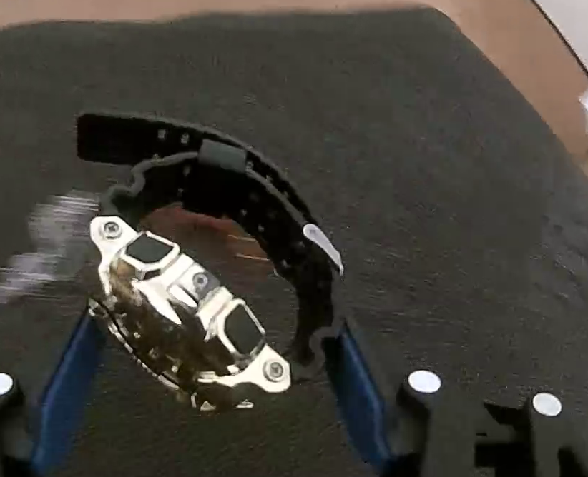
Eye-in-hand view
Estimate the real-world distance between pixel (466, 91) and pixel (305, 140). 154 mm or so.
Pixel (539, 63) from pixel (359, 116), distance? Around 1160 mm.
What distance separates pixel (454, 325) from the camera? Roughly 241 mm.
Of pixel (359, 116) and pixel (526, 343), which one is farther from the camera? Pixel (359, 116) is farther.
For this photo, is pixel (539, 63) or pixel (466, 91) closer to the camera? Closer: pixel (466, 91)
Not the pixel distance, the real one: how far is pixel (454, 325) from pixel (376, 113)? Roughly 158 mm.
So how far away from us is pixel (376, 113) in this picture? Looks like 305 mm.
